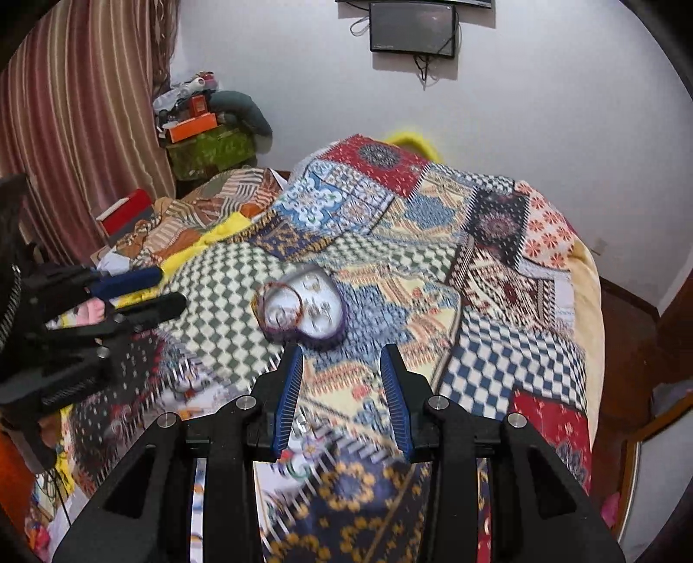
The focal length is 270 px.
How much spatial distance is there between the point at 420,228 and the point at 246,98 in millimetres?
1423

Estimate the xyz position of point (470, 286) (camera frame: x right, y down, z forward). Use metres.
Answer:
(0.199, 0.000, 0.366)

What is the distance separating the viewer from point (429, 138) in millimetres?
1159

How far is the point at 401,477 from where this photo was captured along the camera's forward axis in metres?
0.167

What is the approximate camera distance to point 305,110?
1.320 metres

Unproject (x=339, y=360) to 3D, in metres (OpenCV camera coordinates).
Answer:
(0.002, 0.077, 0.274)

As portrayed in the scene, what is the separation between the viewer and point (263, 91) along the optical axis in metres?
1.308

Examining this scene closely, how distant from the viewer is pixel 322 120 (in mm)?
1333

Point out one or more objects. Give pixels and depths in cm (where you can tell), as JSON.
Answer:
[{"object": "bracelet", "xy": [277, 285]}, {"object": "green box", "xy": [208, 152], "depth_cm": 129.4}, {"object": "striped curtain", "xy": [65, 130]}, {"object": "tray", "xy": [330, 341], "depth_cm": 28.8}]

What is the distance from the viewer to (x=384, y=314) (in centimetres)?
31.4

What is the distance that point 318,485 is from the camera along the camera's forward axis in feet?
0.540

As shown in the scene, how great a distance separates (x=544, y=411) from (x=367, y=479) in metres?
0.212

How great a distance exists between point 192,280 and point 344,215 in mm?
323

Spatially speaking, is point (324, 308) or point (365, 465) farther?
point (324, 308)

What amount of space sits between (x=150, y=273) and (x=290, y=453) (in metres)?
0.180

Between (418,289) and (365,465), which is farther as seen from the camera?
(418,289)

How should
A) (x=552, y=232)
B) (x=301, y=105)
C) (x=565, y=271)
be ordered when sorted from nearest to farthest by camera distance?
(x=565, y=271)
(x=552, y=232)
(x=301, y=105)

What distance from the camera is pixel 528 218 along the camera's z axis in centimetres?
50.3
